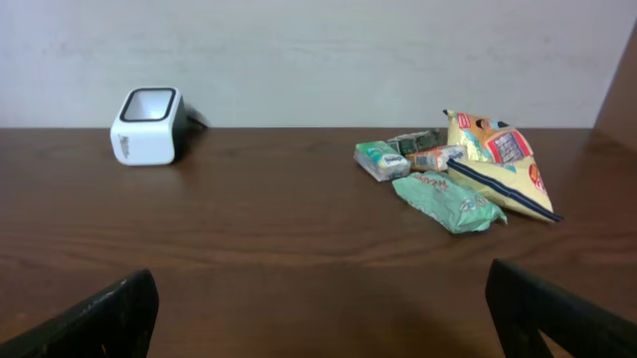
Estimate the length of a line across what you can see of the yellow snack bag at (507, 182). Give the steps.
True size ≈ 5.2 cm
Opposite edges: (500, 205), (514, 162)
Apparent size = √((514 − 500)² + (205 − 162)²) = 45 px
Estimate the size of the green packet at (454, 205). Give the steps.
True size ≈ 10.2 cm
Opposite edges: (409, 175), (487, 227)
Apparent size = √((487 − 409)² + (227 − 175)²) = 94 px
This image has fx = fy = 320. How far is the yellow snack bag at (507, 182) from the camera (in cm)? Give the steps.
Distance from the camera = focal length × true size ÷ apparent size = 320 × 5.2 ÷ 45 = 37.0 cm
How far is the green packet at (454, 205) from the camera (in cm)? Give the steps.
Distance from the camera = focal length × true size ÷ apparent size = 320 × 10.2 ÷ 94 = 34.7 cm
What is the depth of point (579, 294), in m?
0.290
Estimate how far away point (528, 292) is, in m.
0.077
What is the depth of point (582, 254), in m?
0.334
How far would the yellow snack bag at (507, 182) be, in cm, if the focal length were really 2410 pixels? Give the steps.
Distance from the camera = focal length × true size ÷ apparent size = 2410 × 5.2 ÷ 45 = 278.5 cm
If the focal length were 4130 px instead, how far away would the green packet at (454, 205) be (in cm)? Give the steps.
Distance from the camera = focal length × true size ÷ apparent size = 4130 × 10.2 ÷ 94 = 448.1 cm
